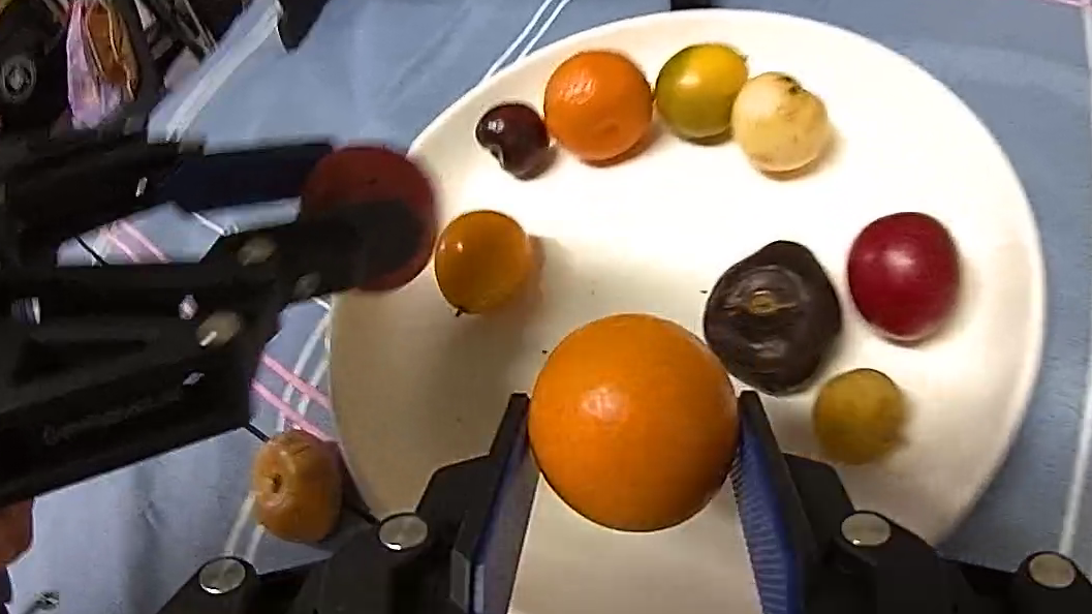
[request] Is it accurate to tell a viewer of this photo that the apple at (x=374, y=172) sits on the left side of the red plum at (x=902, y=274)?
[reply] yes
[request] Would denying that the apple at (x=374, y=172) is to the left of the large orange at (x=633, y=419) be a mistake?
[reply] yes
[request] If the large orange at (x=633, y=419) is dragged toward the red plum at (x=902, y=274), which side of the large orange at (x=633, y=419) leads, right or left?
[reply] right
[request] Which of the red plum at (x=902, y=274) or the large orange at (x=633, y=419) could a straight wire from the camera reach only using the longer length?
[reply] the red plum
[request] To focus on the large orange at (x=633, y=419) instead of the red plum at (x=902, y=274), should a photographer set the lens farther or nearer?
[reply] nearer
